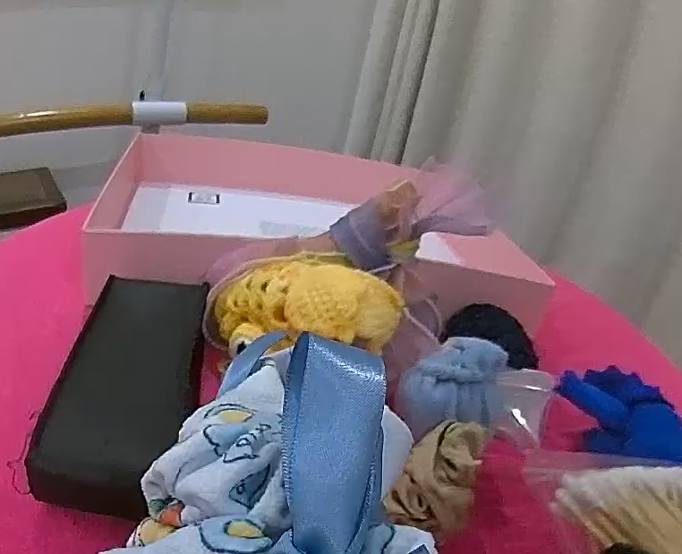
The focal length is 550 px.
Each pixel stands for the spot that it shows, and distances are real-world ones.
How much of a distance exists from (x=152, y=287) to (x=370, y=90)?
5.523 feet

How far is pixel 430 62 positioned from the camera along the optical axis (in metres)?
1.605

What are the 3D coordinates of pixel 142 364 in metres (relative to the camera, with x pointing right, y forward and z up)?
(-0.100, 0.269, -0.042)

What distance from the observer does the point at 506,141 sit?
1.507m

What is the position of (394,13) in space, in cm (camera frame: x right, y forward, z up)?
(19.2, 171.7, 88.8)

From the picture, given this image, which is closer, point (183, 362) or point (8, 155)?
point (183, 362)

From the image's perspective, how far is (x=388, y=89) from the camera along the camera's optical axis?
178.2 cm

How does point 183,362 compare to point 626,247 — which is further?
point 626,247

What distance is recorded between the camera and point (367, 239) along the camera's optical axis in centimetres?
32.3

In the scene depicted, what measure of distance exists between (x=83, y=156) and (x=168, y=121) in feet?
1.285

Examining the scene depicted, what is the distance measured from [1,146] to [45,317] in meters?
1.448

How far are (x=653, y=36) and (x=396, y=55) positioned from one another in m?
0.848

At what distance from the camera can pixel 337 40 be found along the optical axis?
76.89 inches

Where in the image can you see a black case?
(117, 411)

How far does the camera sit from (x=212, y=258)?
1.159 feet

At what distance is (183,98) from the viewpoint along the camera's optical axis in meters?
1.749

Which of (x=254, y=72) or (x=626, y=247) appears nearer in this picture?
(x=626, y=247)

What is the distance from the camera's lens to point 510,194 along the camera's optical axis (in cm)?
151.6
